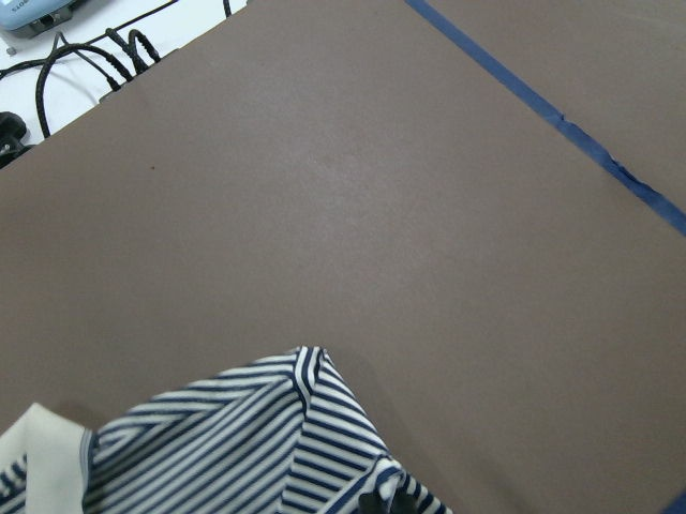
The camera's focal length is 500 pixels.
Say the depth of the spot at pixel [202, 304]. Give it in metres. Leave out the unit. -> 0.286
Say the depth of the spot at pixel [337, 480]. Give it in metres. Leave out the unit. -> 0.222
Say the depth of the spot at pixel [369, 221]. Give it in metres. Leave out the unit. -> 0.291
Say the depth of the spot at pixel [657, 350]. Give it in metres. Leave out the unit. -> 0.240
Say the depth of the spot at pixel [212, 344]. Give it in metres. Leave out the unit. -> 0.275
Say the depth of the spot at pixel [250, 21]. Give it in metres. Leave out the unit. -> 0.370
